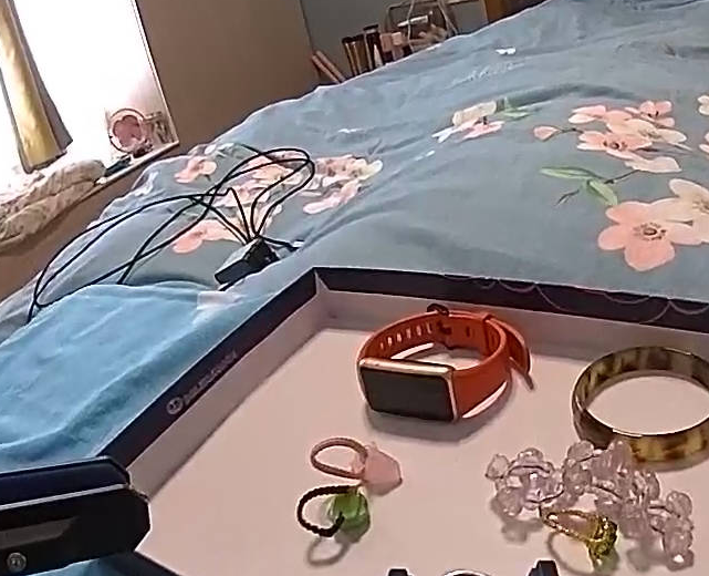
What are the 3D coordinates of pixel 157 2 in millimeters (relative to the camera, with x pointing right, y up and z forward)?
(-765, 1094, 2349)

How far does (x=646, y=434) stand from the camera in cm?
21.5

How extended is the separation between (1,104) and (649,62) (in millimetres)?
2273

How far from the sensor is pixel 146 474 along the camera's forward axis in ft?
0.93

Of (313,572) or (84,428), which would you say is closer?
(313,572)

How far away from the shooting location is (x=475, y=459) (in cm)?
24.5

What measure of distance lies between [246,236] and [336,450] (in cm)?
61.1

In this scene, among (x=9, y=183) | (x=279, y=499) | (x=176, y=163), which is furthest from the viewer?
(x=9, y=183)

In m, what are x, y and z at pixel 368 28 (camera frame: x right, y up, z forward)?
(0.027, 1.087, 2.698)

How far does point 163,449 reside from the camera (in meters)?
0.29

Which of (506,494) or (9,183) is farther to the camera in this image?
(9,183)

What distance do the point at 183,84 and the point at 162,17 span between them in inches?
11.22

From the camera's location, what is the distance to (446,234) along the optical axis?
21.91 inches

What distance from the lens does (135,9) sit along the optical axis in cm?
228.1

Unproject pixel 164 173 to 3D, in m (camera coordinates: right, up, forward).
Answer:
(-0.340, 0.211, 1.173)

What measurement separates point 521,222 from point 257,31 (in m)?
2.48

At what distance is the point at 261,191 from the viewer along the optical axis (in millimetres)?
1008

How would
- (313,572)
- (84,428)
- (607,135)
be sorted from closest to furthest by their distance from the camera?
1. (313,572)
2. (84,428)
3. (607,135)

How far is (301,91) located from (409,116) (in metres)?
2.00

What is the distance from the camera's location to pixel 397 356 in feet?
1.06

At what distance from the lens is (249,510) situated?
0.840 feet

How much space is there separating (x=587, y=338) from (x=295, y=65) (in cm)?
284.1

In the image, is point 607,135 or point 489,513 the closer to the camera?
point 489,513
